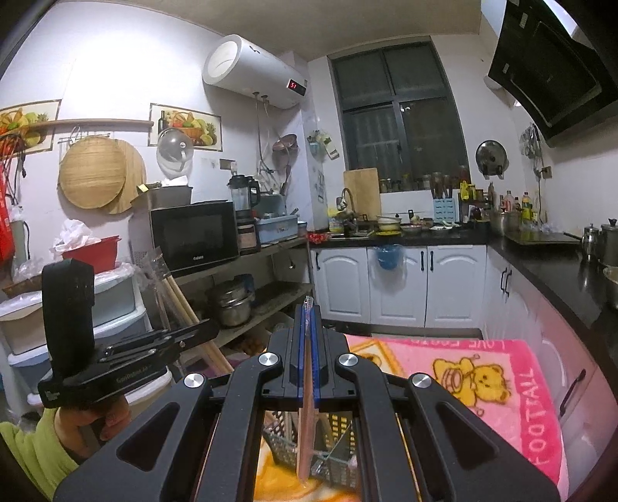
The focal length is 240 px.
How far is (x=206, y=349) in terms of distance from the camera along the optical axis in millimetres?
186

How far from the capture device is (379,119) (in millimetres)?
1982

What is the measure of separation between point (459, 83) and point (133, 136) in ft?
8.269

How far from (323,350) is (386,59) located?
2746mm

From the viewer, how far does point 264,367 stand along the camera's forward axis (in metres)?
0.075

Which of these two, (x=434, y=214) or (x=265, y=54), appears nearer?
(x=265, y=54)

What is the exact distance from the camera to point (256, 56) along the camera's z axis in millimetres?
1165

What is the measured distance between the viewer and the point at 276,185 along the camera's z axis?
202.5cm

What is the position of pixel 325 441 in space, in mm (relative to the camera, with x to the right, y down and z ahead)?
(30, 302, 291)

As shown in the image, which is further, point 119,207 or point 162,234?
point 119,207

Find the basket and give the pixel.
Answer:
(328, 460)

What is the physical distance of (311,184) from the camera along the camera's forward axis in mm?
2035

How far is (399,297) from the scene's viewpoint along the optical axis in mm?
1531

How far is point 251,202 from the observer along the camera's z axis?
130.7 cm

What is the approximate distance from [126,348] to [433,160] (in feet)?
7.369

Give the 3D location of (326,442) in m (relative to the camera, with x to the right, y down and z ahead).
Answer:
(0.031, 0.304, 0.292)

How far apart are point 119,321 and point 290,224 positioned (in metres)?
1.249

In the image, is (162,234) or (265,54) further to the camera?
(265,54)
